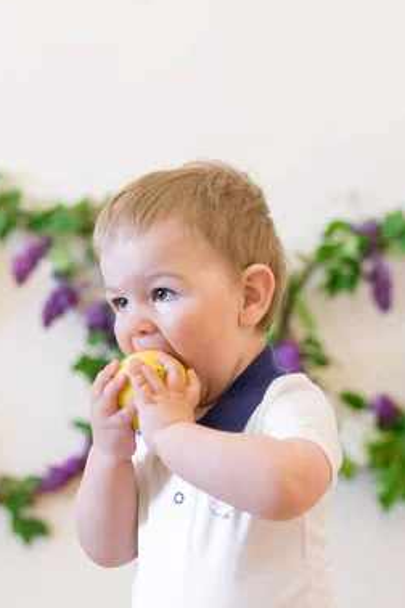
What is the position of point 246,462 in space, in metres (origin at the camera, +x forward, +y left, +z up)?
(0.89, -0.04, -0.13)

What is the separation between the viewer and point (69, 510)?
8.22 ft

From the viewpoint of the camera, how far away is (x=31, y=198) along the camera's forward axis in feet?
8.37

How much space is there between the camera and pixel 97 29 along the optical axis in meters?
2.59

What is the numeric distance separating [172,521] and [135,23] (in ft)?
5.91

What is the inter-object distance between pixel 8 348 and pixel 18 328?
51 mm

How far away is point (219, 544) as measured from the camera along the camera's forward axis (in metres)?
0.98

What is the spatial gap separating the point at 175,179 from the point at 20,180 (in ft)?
5.09

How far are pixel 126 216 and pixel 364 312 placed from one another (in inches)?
63.2

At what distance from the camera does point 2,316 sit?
2.51m

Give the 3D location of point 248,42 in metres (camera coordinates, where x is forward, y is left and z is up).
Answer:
(2.60, -0.11, 0.62)

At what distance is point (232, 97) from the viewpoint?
2588 mm

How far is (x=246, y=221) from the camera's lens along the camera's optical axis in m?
1.07

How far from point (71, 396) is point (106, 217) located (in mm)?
1495

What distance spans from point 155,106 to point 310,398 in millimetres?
1682

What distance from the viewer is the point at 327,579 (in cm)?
105

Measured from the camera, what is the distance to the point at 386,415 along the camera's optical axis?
2.51 m

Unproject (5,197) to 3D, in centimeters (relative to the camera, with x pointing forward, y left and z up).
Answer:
(250, 46, 25)
